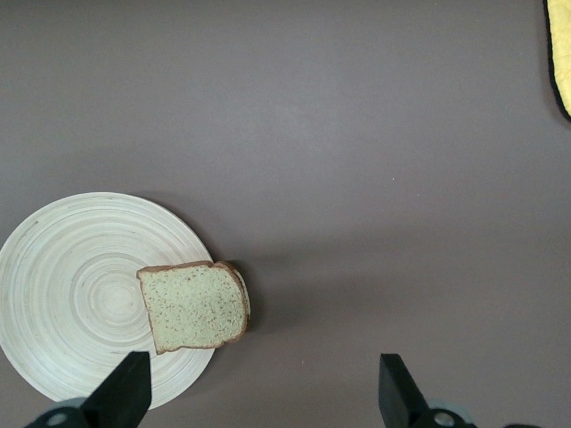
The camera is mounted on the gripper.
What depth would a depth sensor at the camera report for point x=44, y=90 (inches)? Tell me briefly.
The camera sees point x=44, y=90 at a depth of 20.0 in.
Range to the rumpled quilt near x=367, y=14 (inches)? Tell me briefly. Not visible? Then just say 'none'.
none
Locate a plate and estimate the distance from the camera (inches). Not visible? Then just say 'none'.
x=58, y=300, 20.7 in
